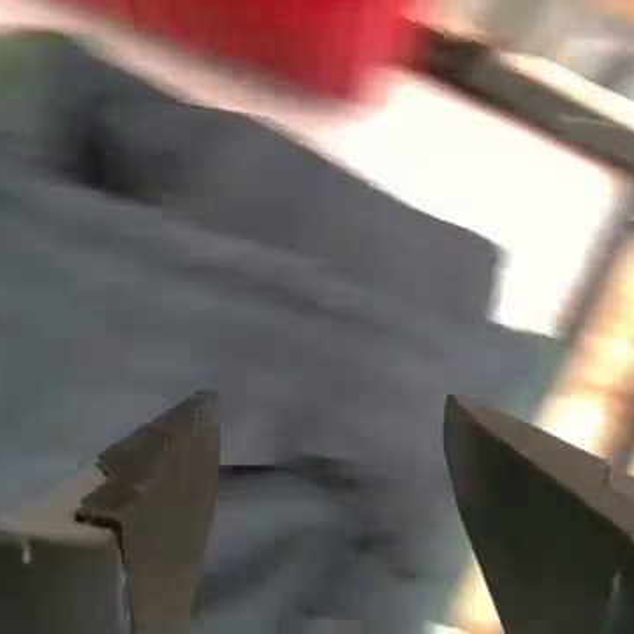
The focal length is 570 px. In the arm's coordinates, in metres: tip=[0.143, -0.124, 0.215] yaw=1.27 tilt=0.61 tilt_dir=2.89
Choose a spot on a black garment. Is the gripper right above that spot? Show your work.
Black garment: pixel (76, 302)
Going straight down, the gripper lands at: (310, 445)
Error right in the image ≈ -0.095 m
Error up in the image ≈ 0.054 m
Image right, in the arm's axes = (cos(yaw), sin(yaw)) = (cos(1.27), sin(1.27)) = (0.296, 0.955)
Image up, in the arm's axes = (-sin(yaw), cos(yaw)) = (-0.955, 0.296)
Move = error right * image right + error up * image up = -0.095 * (0.296, 0.955) + 0.054 * (-0.955, 0.296) = (-0.080, -0.075) m
Goal = tip + move = (0.143, -0.124) + (-0.080, -0.075) = (0.063, -0.199) m
Distance to move = sqrt((-0.080)^2 + (-0.075)^2) = 0.110 m
Lined up (within 0.02 m)? 0.110 >= 0.02, so no
